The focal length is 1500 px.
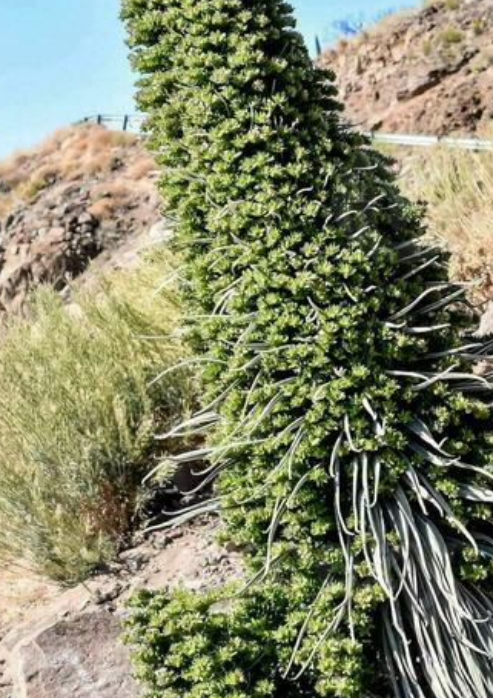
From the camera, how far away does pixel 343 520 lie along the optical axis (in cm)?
405

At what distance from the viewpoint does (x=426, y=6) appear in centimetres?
2351

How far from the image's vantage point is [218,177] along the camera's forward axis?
4147 millimetres

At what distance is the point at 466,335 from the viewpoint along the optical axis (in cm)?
435

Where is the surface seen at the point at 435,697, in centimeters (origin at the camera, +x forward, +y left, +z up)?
(402, -50, -91)

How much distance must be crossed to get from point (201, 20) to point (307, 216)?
65 centimetres

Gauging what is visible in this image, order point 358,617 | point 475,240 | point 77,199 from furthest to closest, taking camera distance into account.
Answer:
1. point 77,199
2. point 475,240
3. point 358,617

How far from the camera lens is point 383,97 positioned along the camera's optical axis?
1982cm

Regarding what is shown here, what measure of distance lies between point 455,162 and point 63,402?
13.3 feet

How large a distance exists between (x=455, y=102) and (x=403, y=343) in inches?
564

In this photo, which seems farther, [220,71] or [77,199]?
[77,199]

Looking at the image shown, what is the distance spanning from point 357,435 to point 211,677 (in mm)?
722

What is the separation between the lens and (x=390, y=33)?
896 inches

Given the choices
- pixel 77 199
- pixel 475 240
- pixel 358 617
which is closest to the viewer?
pixel 358 617

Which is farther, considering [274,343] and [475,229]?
[475,229]

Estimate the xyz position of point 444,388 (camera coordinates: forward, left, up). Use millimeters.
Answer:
(4146, -545, -107)

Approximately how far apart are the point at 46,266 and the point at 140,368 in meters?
6.81

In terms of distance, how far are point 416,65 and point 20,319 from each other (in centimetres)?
1035

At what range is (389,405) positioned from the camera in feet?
13.2

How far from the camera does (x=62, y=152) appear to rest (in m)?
25.1

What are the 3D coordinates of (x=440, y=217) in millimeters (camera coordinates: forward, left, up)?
(9919, -1284, 870)

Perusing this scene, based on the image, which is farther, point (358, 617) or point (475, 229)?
point (475, 229)

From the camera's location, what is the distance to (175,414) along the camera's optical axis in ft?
27.7
